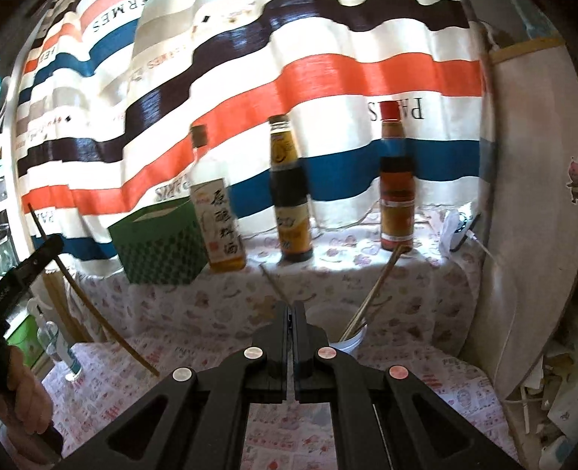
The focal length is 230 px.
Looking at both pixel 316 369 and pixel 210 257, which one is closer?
pixel 316 369

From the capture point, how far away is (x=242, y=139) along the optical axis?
35.1 cm

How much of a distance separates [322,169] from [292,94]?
0.117 meters

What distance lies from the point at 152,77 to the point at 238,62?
0.547 feet

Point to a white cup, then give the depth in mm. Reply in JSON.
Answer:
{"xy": [349, 338], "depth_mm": 286}

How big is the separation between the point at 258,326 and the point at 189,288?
0.151m

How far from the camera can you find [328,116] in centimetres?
26.8

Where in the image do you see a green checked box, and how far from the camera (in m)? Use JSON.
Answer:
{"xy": [161, 250], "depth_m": 0.350}

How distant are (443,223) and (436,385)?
274 millimetres

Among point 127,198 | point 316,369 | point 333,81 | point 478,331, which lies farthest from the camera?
point 127,198

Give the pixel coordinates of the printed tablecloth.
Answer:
(420, 373)

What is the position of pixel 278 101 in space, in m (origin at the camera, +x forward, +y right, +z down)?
(0.320, -0.016, -0.211)

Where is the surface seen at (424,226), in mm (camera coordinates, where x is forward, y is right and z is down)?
(418, 280, -21)

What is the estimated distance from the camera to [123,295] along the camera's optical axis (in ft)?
1.469

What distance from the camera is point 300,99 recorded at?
0.271 meters

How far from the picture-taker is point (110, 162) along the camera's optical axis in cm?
41.1

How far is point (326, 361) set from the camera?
71 millimetres

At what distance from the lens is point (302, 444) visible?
0.676 ft

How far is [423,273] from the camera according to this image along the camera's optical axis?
33.2 centimetres

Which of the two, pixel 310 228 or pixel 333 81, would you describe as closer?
pixel 333 81
